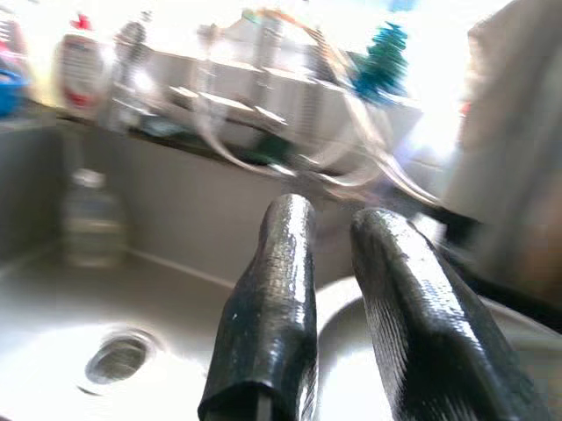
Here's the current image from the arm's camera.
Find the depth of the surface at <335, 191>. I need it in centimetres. 41 cm
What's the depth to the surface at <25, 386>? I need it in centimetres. 41 cm
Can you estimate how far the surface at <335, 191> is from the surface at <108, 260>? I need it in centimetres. 43 cm
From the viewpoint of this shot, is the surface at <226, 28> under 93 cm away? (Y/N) Y
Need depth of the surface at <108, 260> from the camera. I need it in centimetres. 61 cm
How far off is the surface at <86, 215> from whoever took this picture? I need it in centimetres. 58 cm
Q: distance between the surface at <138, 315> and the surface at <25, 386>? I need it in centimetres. 16 cm
